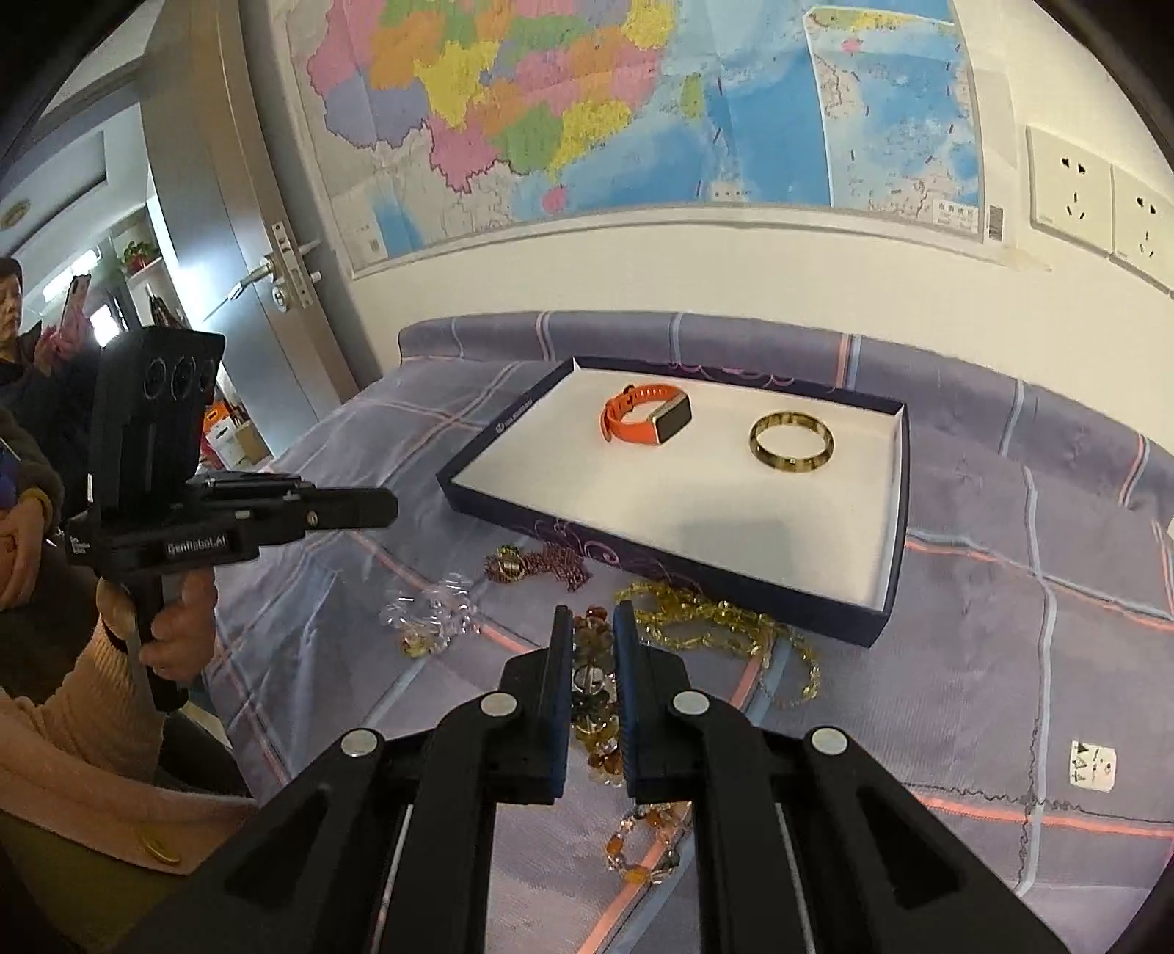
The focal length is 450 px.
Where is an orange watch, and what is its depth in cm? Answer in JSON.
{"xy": [646, 422], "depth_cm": 31.7}
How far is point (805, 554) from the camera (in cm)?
23.3
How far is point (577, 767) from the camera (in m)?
0.18
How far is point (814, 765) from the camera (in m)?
0.06
